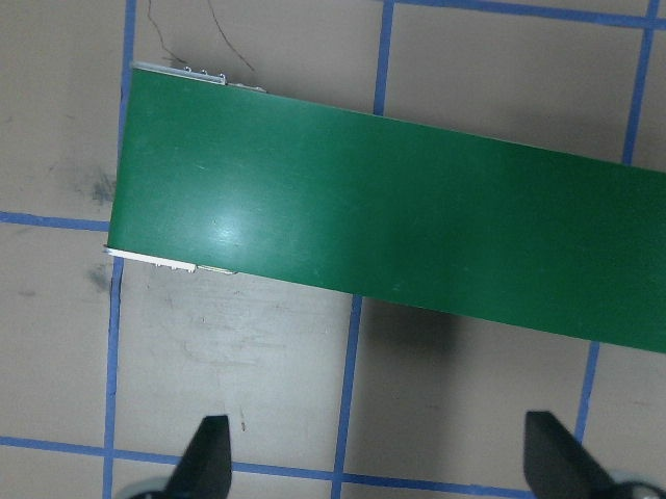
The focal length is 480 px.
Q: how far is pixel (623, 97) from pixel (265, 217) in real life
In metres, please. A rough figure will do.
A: Close to 0.36 metres.
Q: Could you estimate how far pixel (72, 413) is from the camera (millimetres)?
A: Around 497 millimetres.
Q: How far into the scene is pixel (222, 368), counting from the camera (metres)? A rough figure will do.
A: About 0.49 metres.
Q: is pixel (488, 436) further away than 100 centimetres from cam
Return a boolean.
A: false
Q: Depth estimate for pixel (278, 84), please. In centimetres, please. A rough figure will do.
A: Close to 46 centimetres.
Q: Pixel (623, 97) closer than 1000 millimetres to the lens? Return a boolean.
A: true
